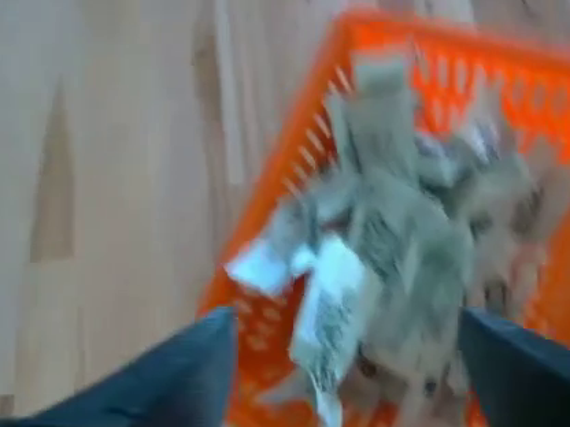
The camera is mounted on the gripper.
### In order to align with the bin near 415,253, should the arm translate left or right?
right

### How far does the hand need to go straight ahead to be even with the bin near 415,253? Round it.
5cm

